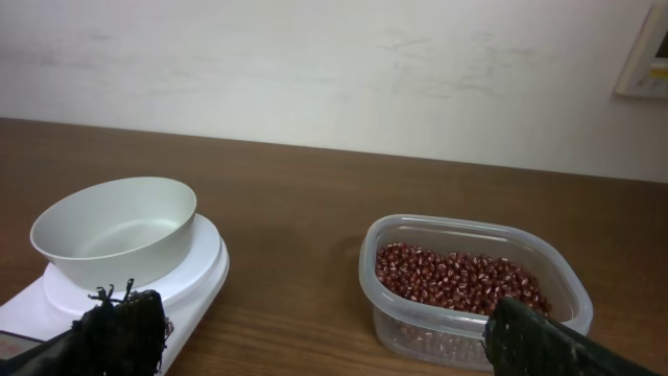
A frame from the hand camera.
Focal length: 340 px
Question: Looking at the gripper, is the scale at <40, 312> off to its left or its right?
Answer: I'd say left.

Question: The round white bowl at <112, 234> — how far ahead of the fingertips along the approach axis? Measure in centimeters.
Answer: Approx. 19.9 cm.

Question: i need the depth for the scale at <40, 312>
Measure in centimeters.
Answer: Its depth is about 26.5 cm.

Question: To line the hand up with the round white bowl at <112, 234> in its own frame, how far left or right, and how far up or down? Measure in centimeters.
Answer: Go 21.0 cm left and 10.2 cm down.

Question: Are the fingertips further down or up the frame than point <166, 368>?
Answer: The fingertips are further up in the frame.

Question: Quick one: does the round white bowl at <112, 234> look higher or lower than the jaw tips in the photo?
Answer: The round white bowl at <112, 234> is higher in the photo.

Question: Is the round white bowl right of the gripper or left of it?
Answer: I'm going with left.

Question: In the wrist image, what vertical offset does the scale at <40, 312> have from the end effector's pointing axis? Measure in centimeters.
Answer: Nudge it 12.9 cm down.

